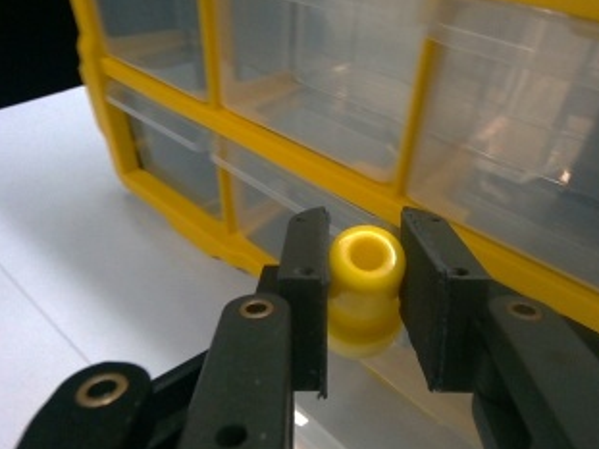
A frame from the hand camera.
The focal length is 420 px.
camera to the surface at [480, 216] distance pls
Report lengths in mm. Estimated at 160 mm.
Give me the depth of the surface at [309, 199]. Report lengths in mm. 215 mm.
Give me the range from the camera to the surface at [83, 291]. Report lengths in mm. 295 mm.
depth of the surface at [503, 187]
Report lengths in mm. It's roughly 150 mm from the lens.
